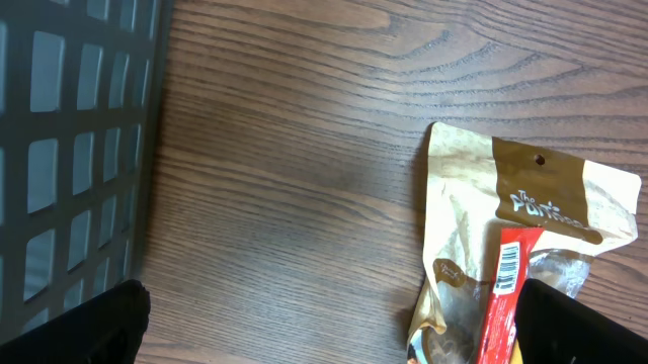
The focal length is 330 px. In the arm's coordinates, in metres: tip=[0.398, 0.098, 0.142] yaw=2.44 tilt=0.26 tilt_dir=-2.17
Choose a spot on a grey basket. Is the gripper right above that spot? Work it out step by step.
Grey basket: pixel (82, 46)
Going straight down, the gripper lands at: (330, 188)
Offset right in the image ≈ -0.106 m
Offset up in the image ≈ 0.082 m
Image right, in the arm's axes = (cos(yaw), sin(yaw)) = (cos(2.44), sin(2.44)) = (-0.764, 0.645)
Image up, in the arm's axes = (-sin(yaw), cos(yaw)) = (-0.645, -0.764)
Move = offset right · image right + offset up · image up = -0.106 · (-0.764, 0.645) + 0.082 · (-0.645, -0.764) = (0.028, -0.131) m
Target = tip + move = (0.398, 0.098) + (0.028, -0.131) = (0.426, -0.033) m
Length of the move = √(0.028² + (-0.131)²) = 0.134 m
Lined up (within 0.02 m)? 0.134 ≥ 0.02, so no
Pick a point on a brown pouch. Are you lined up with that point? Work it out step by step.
Brown pouch: pixel (504, 183)
Going straight down, the gripper lands at: (330, 188)
Offset right in the image ≈ 0.113 m
Offset up in the image ≈ 0.012 m
Image right, in the arm's axes = (cos(yaw), sin(yaw)) = (cos(2.44), sin(2.44)) = (-0.764, 0.645)
Image up, in the arm's axes = (-sin(yaw), cos(yaw)) = (-0.645, -0.764)
Move = offset right · image right + offset up · image up = 0.113 · (-0.764, 0.645) + 0.012 · (-0.645, -0.764) = (-0.094, 0.064) m
Target = tip + move = (0.398, 0.098) + (-0.094, 0.064) = (0.304, 0.162) m
Length of the move = √((-0.094)² + 0.064²) = 0.114 m
Lined up (within 0.02 m)? 0.114 ≥ 0.02, so no
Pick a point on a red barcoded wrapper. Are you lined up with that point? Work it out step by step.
Red barcoded wrapper: pixel (518, 241)
Going straight down, the gripper lands at: (330, 188)
Offset right in the image ≈ 0.117 m
Offset up in the image ≈ -0.020 m
Image right, in the arm's axes = (cos(yaw), sin(yaw)) = (cos(2.44), sin(2.44)) = (-0.764, 0.645)
Image up, in the arm's axes = (-sin(yaw), cos(yaw)) = (-0.645, -0.764)
Move = offset right · image right + offset up · image up = 0.117 · (-0.764, 0.645) + (-0.020) · (-0.645, -0.764) = (-0.076, 0.091) m
Target = tip + move = (0.398, 0.098) + (-0.076, 0.091) = (0.322, 0.189) m
Length of the move = √((-0.076)² + 0.091²) = 0.119 m
Lined up (within 0.02 m)? 0.119 ≥ 0.02, so no
